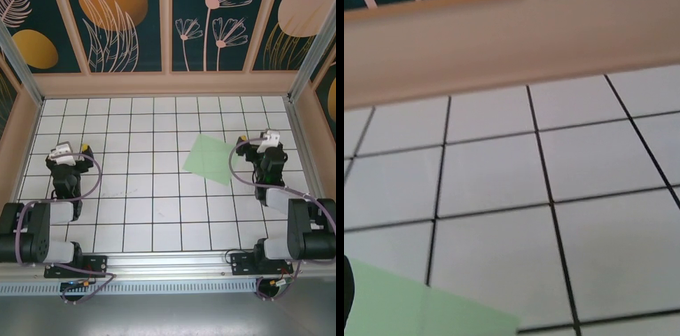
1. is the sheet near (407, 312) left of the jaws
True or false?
True.
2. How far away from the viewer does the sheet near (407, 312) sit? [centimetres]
23.9 centimeters.
